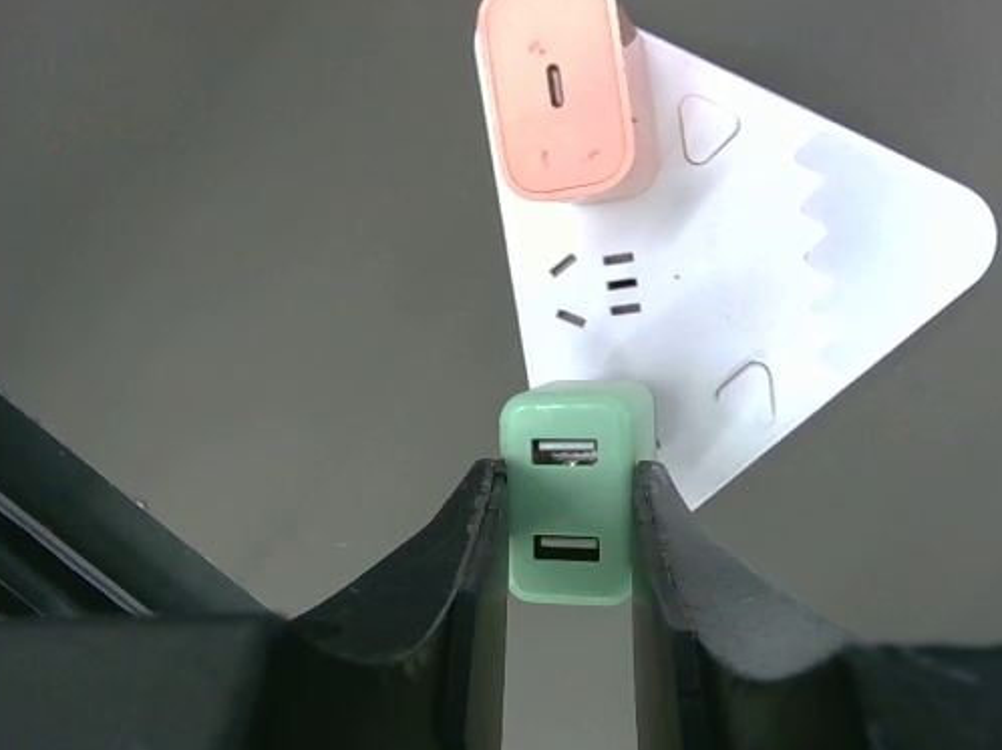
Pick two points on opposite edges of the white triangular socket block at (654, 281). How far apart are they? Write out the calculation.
Physical size ≈ 9.5 cm
Endpoints: (530, 383), (842, 129)
Size in pixels = √((842 − 530)² + (383 − 129)²) = 402 px
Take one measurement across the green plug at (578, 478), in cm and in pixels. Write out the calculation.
Physical size ≈ 4.1 cm
Endpoints: (578, 383), (578, 604)
Size in pixels = 604 − 383 = 221 px
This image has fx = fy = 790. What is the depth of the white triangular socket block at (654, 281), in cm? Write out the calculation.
Depth = focal length × physical size / size in pixels = 790 × 9.5 / 402 = 18.7 cm
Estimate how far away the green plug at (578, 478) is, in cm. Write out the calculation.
Depth = focal length × physical size / size in pixels = 790 × 4.1 / 221 = 14.7 cm
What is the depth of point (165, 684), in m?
0.03
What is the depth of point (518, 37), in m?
0.15
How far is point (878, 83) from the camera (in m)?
0.22
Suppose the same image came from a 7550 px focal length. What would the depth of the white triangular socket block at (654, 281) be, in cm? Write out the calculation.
Depth = focal length × physical size / size in pixels = 7550 × 9.5 / 402 = 178.4 cm
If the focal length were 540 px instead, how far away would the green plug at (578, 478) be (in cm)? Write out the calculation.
Depth = focal length × physical size / size in pixels = 540 × 4.1 / 221 = 10.0 cm
